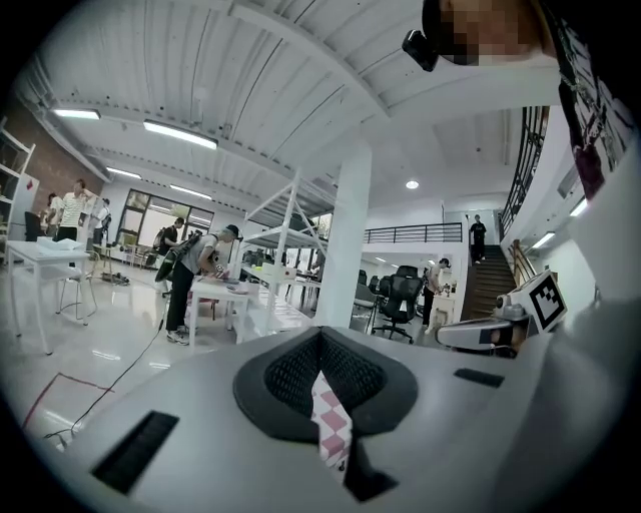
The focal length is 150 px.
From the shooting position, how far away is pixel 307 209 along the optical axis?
1826 millimetres

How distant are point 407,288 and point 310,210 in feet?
5.627

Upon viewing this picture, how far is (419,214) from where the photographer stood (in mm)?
5648

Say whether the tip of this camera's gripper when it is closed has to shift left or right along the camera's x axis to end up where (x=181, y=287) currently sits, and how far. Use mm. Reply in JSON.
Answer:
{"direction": "left", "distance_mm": 1459}

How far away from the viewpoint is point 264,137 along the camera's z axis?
73.85 inches

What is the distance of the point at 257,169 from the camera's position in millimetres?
2788

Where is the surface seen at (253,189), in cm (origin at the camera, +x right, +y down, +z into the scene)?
(-169.3, -173.1, 370.5)

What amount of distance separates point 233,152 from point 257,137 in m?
0.463

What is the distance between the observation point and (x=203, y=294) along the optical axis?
1.202m

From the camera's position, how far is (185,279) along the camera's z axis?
1.318 meters

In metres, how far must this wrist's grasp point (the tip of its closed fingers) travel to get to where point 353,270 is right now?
1.247

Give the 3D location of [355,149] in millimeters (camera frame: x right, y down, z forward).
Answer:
(408, -1124, 1408)

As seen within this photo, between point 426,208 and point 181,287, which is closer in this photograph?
point 181,287

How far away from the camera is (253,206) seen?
179.92 inches

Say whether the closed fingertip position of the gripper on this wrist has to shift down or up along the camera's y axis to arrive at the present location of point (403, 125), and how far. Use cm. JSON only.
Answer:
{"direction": "up", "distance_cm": 139.3}

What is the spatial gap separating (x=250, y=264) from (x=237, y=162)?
6.903ft

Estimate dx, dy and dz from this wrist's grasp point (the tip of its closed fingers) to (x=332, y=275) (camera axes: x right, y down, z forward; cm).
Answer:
(12.0, 12.5, 116.6)

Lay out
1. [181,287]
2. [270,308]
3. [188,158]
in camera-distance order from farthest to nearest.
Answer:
[188,158]
[181,287]
[270,308]

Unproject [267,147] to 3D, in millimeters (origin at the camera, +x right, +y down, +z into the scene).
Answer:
(-795, -1728, 2088)

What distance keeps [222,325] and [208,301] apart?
0.440 m

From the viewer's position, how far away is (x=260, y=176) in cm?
305.3

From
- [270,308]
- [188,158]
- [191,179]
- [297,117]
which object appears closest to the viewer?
[270,308]

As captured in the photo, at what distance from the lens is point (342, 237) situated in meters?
1.283

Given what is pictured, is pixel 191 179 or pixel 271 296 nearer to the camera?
pixel 271 296

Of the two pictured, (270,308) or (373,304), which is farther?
(373,304)

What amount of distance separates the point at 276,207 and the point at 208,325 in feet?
6.601

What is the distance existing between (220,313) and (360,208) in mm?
2845
